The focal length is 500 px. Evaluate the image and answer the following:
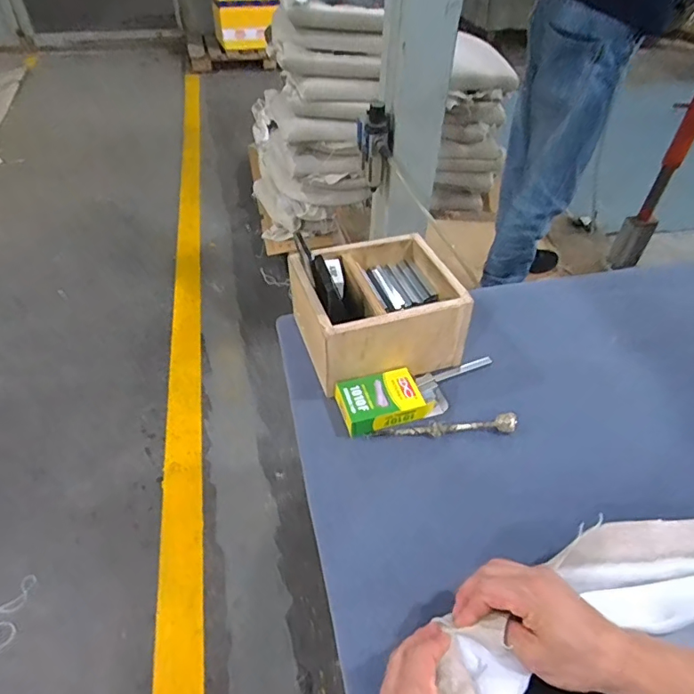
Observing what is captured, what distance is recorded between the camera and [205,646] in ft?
3.879

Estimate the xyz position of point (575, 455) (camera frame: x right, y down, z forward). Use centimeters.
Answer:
(31.3, 14.9, 67.9)

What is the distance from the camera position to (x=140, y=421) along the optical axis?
163.3 cm

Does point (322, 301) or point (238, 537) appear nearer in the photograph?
point (322, 301)

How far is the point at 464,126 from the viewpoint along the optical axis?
2.034 m

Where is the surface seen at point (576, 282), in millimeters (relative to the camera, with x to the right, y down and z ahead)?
(440, -123, 948)

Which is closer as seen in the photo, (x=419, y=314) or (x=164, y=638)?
(x=419, y=314)

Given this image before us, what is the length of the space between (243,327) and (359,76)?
1.012 meters

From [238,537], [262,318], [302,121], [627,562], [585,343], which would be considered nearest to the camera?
[627,562]

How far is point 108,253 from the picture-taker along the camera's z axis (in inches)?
91.40

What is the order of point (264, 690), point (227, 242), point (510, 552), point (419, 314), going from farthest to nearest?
point (227, 242) → point (264, 690) → point (419, 314) → point (510, 552)

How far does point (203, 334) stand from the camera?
1.862m

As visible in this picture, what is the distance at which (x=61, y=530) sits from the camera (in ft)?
4.550

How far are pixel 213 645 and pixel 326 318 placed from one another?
0.963 meters

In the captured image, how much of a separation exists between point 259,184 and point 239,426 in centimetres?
125.4

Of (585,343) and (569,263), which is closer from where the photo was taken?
(585,343)

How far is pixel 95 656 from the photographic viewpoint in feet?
3.867

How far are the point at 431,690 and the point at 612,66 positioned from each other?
1211mm

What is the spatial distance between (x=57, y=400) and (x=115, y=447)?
1.032 feet

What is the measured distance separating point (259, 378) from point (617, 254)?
135.1 centimetres

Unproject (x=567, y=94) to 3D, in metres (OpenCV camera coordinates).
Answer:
(0.503, -0.576, 1.130)

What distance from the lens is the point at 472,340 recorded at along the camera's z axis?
2.650 ft

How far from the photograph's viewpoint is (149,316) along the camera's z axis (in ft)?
6.495
